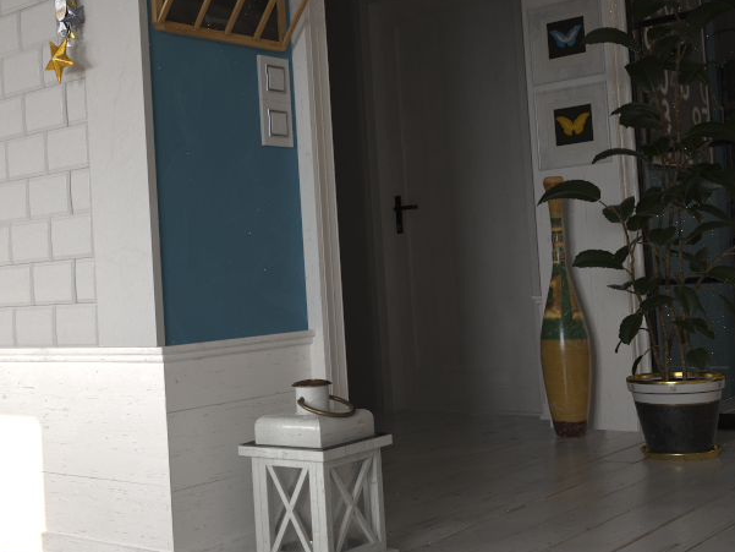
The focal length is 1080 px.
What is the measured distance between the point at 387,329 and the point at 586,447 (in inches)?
68.7

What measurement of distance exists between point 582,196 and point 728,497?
1.27 metres

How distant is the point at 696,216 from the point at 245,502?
2040 mm

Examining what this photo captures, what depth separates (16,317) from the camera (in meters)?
3.06

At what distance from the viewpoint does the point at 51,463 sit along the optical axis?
9.90 feet

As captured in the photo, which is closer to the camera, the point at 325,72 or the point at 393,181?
the point at 325,72

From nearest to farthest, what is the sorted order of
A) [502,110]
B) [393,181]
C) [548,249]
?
[548,249] → [502,110] → [393,181]

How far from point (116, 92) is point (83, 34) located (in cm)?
21

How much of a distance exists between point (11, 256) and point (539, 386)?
9.94 feet

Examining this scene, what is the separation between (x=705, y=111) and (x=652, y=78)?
60 cm

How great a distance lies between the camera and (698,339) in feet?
15.6

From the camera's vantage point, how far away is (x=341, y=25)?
601 cm

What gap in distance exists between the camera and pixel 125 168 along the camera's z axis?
275 cm

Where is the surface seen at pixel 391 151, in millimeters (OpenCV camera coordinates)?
(134, -691, 5971)

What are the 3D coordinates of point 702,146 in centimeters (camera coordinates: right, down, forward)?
(131, -51, 429)

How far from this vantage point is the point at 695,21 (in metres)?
4.11

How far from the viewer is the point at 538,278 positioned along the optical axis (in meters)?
5.36

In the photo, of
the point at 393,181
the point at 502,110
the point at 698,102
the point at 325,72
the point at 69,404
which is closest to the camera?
the point at 69,404

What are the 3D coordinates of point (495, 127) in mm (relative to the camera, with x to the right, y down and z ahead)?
(659, -763, 5574)

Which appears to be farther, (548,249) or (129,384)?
(548,249)

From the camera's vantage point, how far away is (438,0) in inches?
226

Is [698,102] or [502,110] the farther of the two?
[502,110]

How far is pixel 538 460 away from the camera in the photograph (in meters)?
4.18
